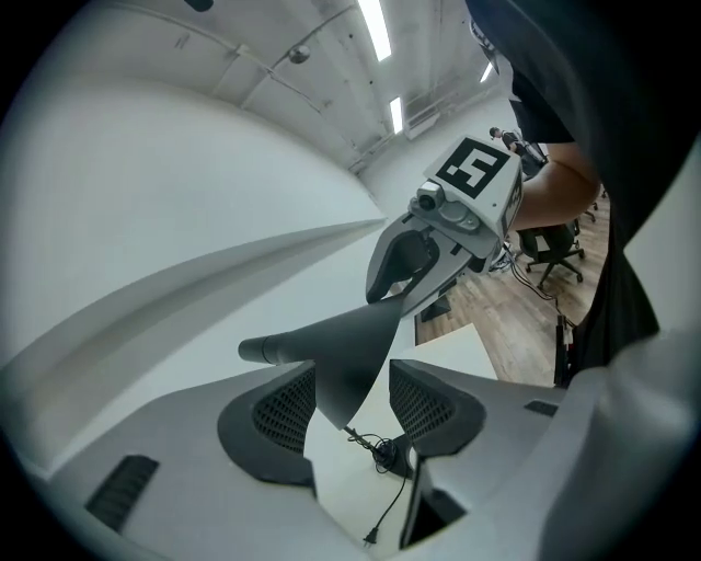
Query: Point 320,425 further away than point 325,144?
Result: Nope
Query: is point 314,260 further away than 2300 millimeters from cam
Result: Nope
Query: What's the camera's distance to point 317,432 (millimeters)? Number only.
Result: 474
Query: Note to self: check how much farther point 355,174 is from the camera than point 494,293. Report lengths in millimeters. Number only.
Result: 2791
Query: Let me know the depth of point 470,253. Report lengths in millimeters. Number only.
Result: 126
